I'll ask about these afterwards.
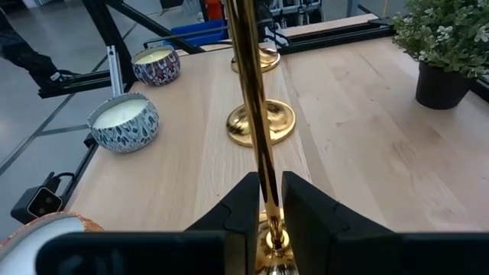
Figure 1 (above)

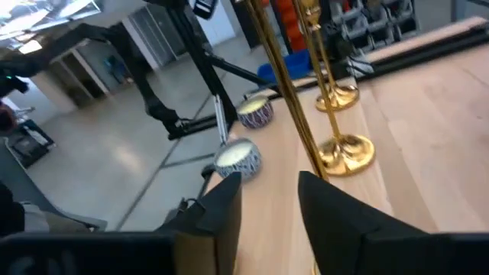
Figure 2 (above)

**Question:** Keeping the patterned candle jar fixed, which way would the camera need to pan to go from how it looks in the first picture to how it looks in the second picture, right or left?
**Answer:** Left

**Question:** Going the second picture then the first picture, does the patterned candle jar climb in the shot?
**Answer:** Yes

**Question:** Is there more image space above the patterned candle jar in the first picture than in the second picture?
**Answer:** No

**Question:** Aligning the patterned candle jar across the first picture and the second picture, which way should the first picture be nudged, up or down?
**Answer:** Down

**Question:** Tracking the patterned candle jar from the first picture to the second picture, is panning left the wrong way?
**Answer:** Yes

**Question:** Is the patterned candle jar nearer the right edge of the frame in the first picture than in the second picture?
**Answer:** No

